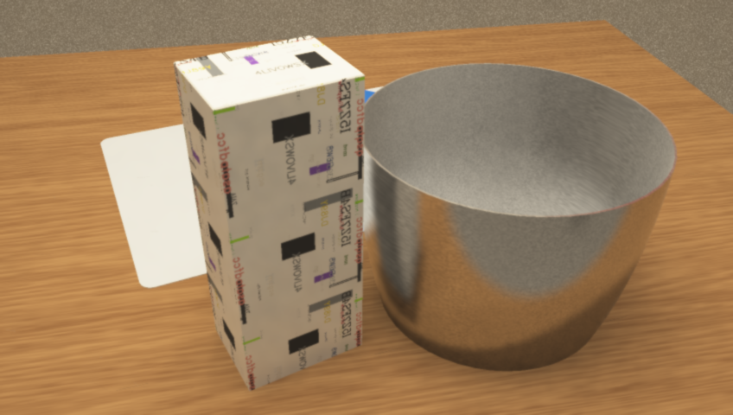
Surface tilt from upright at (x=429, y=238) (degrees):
2
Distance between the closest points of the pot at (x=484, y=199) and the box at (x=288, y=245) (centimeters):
1.5
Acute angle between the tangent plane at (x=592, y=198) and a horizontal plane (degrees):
82
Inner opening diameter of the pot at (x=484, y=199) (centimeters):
22.5
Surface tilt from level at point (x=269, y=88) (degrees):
0
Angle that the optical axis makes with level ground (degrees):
35
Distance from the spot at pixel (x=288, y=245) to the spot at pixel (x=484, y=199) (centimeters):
27.5
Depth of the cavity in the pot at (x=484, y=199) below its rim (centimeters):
14.9
